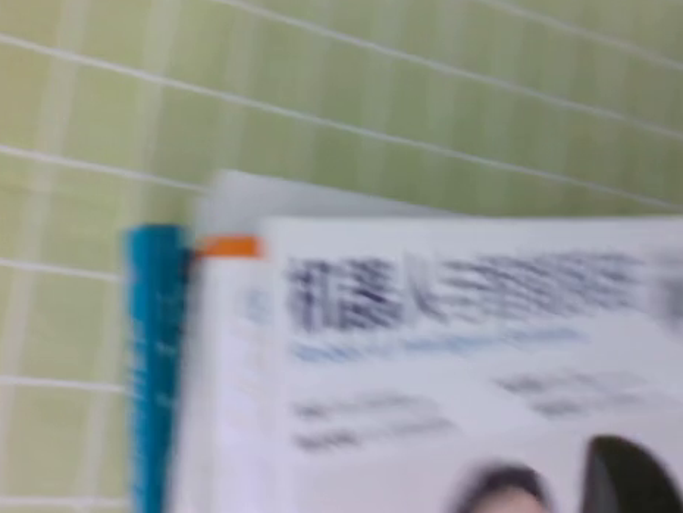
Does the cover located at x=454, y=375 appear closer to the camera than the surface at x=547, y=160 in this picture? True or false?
true
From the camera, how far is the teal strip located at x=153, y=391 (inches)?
Somewhere near 13.6 in.
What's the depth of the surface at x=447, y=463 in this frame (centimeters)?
The surface at x=447, y=463 sits about 31.9 cm away.
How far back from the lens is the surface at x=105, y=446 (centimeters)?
Roughly 35.3 cm from the viewpoint.
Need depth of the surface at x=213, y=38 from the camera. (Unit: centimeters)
39.6 cm from the camera.
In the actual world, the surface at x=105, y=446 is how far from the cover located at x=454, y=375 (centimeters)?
Just about 14.2 cm.
